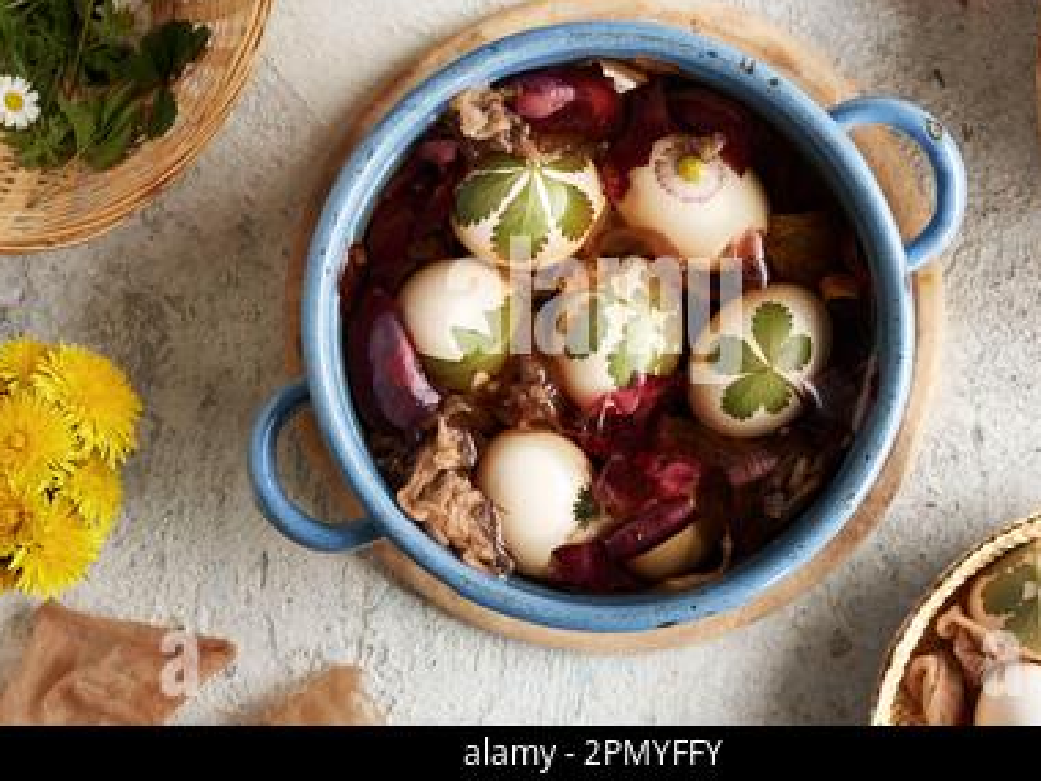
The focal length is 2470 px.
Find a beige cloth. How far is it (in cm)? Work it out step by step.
Position in the image: (327, 702)
Edge pixels: (261, 719), (371, 700)
Span in the image = √((371 - 261)² + (719 - 700)²) = 112 px
Actual span ≈ 4.1 cm
Distance from the camera = focal length · actual span / span in the image = 2470 · 4.1 / 112 = 90.4 cm
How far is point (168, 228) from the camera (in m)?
0.922
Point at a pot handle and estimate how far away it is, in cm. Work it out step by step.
Position in the image: (938, 160)
Edge pixels: (878, 97), (951, 242)
Span in the image = √((951 - 878)² + (242 - 97)²) = 162 px
Actual span ≈ 5.4 cm
Distance from the camera = focal length · actual span / span in the image = 2470 · 5.4 / 162 = 82.3 cm
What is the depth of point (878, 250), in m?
0.820
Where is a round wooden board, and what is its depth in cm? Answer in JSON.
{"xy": [883, 168], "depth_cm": 88.8}
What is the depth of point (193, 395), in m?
0.924
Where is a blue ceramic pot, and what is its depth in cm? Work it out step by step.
Position in the image: (804, 138)
Edge pixels: (256, 489), (957, 149)
Span in the image = √((957 - 256)² + (489 - 149)²) = 779 px
Actual span ≈ 26.1 cm
Distance from the camera = focal length · actual span / span in the image = 2470 · 26.1 / 779 = 82.8 cm
